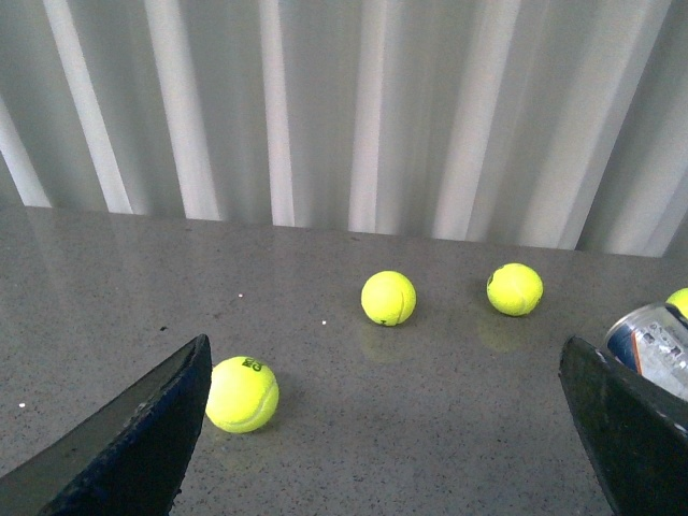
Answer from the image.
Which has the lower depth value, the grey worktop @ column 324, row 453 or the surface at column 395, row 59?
The grey worktop @ column 324, row 453.

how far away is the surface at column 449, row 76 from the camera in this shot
24.2 in.

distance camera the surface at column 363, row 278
24.5 in.

